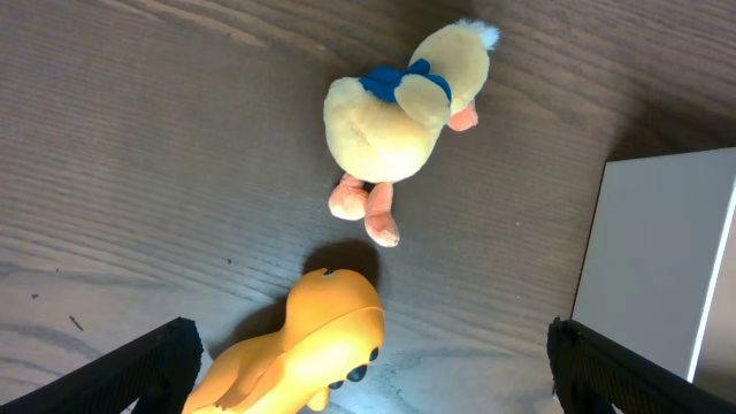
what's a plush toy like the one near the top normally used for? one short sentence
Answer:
it's normally used for children to play with or cuddle.
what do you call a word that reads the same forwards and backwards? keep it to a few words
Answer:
a palindrome
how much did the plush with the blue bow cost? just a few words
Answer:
can't tell from the photo
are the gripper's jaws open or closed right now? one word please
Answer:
open
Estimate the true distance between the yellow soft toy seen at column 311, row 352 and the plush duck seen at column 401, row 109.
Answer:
Straight-line distance, the yellow soft toy seen at column 311, row 352 to the plush duck seen at column 401, row 109: 144 millimeters.
